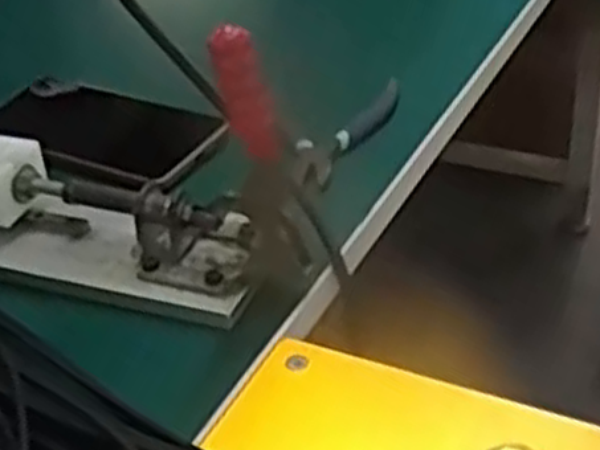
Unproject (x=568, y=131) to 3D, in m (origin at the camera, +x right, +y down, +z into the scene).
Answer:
(0.446, -0.155, 1.726)

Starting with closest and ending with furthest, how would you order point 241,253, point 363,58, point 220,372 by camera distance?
point 220,372, point 241,253, point 363,58

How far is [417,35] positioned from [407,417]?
3.992 feet

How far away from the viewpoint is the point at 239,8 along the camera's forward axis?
145.8 cm

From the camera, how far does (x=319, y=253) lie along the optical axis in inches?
20.23

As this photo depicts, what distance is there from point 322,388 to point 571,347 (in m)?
1.202

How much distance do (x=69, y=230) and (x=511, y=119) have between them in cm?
130.5

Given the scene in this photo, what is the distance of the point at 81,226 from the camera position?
55.1 cm

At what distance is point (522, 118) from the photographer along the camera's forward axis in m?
1.747

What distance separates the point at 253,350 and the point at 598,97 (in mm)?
1315

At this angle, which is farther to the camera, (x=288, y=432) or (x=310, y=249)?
(x=310, y=249)

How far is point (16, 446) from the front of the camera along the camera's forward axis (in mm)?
409

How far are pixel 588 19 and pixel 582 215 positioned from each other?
1.123ft

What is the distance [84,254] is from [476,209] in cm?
129.9

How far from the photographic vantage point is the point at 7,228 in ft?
1.807

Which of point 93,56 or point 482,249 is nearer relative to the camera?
point 93,56

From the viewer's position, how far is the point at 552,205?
5.870 feet

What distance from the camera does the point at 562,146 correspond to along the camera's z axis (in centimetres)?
175.2

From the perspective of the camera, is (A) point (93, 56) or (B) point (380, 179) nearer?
(A) point (93, 56)

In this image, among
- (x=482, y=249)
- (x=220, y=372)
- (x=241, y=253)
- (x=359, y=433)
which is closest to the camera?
(x=359, y=433)

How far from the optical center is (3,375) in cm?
44.7

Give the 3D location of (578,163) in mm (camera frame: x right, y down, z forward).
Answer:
(467, -103, 1746)

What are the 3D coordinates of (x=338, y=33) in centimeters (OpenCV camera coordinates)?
(5.7, -28.6, 154.2)
